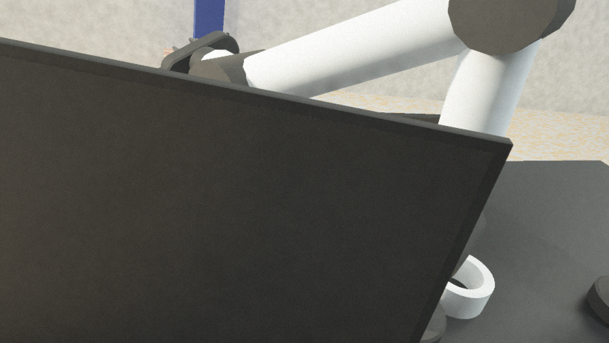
**Depth of pixel (404,284) from the viewer? [mm] Just the number.**
329

**Depth of pixel (332,250) from the viewer? [mm] Just the number.**
319

**Depth of pixel (257,95) from the viewer? [mm] Just the number.**
264

**Depth of pixel (482,277) from the viewer? [mm] Just the number.**
699

**Depth of pixel (233,200) from the viewer? [mm] Just the number.**
306

